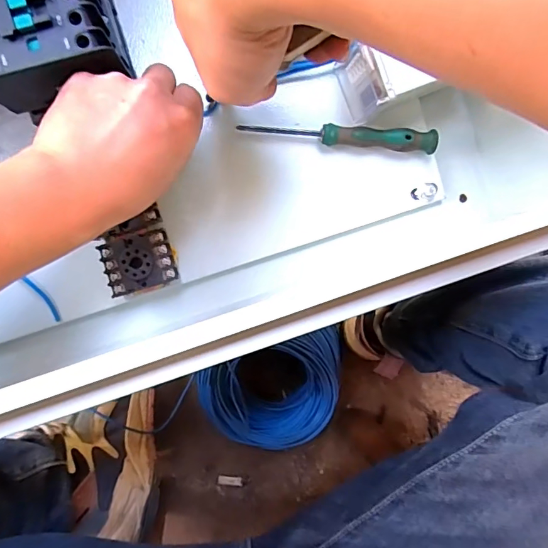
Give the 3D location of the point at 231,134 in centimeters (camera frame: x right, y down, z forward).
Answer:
(-3.4, -11.1, 35.1)

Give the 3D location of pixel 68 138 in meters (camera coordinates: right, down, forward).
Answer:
(-0.115, -0.076, 0.247)

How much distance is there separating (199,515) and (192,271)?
45.8 cm

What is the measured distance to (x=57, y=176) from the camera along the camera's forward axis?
234mm

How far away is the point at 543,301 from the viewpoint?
328 millimetres

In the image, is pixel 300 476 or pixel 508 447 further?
pixel 300 476

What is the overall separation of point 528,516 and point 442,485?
47mm

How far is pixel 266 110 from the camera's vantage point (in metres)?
0.357

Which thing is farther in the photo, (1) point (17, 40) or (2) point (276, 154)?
(2) point (276, 154)

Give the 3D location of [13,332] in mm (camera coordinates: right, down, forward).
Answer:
(-205, 46, 348)

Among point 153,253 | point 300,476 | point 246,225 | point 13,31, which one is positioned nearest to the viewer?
point 13,31

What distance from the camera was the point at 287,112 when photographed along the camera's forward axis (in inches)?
14.17

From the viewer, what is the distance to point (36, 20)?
242 millimetres

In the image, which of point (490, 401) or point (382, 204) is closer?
point (490, 401)

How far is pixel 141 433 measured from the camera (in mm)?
547

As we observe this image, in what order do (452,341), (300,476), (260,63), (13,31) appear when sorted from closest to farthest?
(260,63) → (13,31) → (452,341) → (300,476)

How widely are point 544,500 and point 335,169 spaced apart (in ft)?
0.867

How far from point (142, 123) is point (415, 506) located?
0.289 metres

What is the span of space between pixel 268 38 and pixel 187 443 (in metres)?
0.602

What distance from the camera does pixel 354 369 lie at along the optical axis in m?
0.676

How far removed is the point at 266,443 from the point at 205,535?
0.182 m

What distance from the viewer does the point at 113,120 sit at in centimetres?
25.2

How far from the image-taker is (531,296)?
1.128ft
